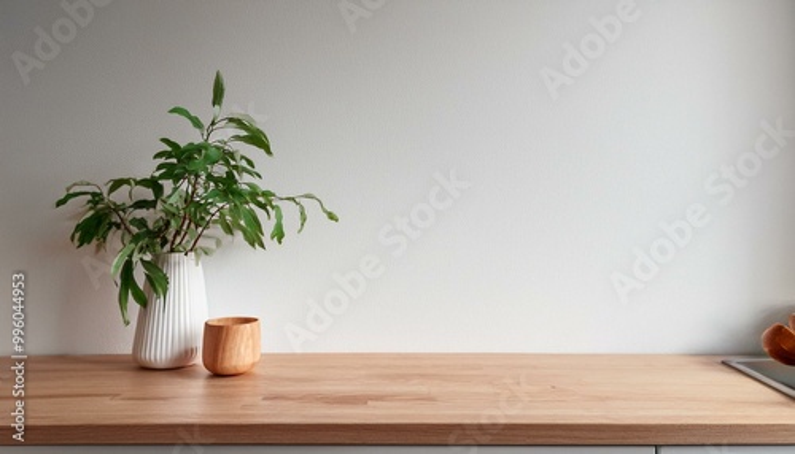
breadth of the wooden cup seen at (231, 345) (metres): 0.11
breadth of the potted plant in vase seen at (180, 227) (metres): 0.46
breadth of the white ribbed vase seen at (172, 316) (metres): 0.11
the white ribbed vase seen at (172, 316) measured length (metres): 0.21
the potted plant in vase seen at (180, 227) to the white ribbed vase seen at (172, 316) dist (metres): 0.16
